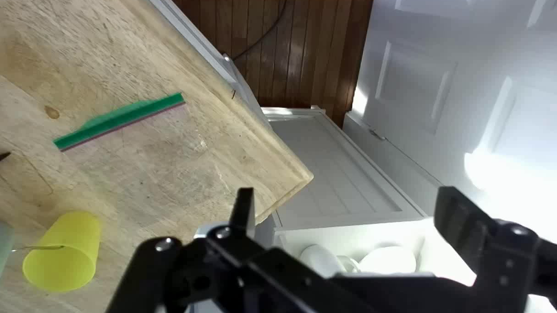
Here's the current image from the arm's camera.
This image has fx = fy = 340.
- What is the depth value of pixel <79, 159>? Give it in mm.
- It's about 440 mm away.
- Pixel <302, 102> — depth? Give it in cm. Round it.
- That's 146 cm.
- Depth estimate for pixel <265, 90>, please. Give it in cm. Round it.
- Close to 140 cm.
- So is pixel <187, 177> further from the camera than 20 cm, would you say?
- Yes.
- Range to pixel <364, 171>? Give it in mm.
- It's about 931 mm away.
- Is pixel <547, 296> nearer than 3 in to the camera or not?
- No.
